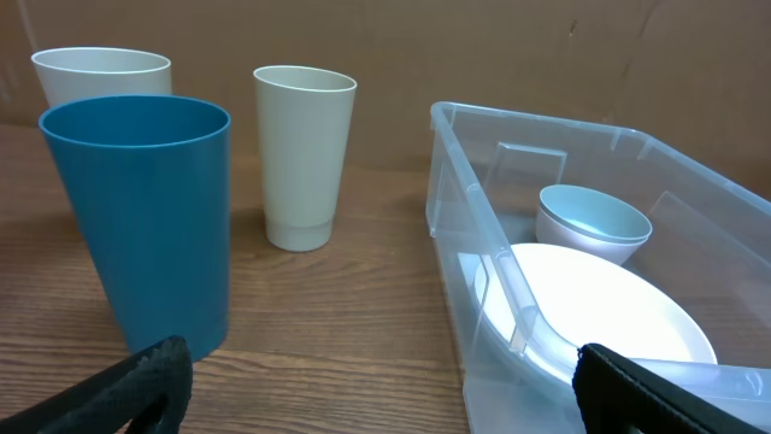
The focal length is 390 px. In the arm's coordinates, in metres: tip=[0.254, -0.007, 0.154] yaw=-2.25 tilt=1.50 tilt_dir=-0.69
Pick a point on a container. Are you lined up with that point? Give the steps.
Container: pixel (507, 152)
Where the gripper would land if lowered straight down: below the picture
Gap right in the picture ≈ 0.163 m
Gap up in the picture ≈ 0.399 m
Picture right, in the arm's axes = (cos(yaw), sin(yaw)) = (cos(-2.25), sin(-2.25)) = (-0.628, -0.778)
Picture up, in the arm's axes = (-sin(yaw), cos(yaw)) = (0.778, -0.628)
Move = gap right × picture right + gap up × picture up = 0.163 × (-0.628, -0.778) + 0.399 × (0.778, -0.628) = (0.208, -0.377) m
Target = tip + move = (0.254, -0.007) + (0.208, -0.377) = (0.462, -0.384) m
Length of the move = √(0.208² + (-0.377)²) = 0.431 m
Lined up (within 0.02 m)? 0.431 ≥ 0.02, so no
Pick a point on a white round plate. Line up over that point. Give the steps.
White round plate: pixel (604, 308)
Where the gripper would land if lowered straight down: below the picture
Gap right in the picture ≈ 0.219 m
Gap up in the picture ≈ 0.197 m
Picture right, in the arm's axes = (cos(yaw), sin(yaw)) = (cos(-2.25), sin(-2.25)) = (-0.628, -0.778)
Picture up, in the arm's axes = (-sin(yaw), cos(yaw)) = (0.778, -0.628)
Move = gap right × picture right + gap up × picture up = 0.219 × (-0.628, -0.778) + 0.197 × (0.778, -0.628) = (0.016, -0.294) m
Target = tip + move = (0.254, -0.007) + (0.016, -0.294) = (0.270, -0.301) m
Length of the move = √(0.016² + (-0.294)²) = 0.294 m
Already lined up (within 0.02 m)? 0.294 ≥ 0.02, so no
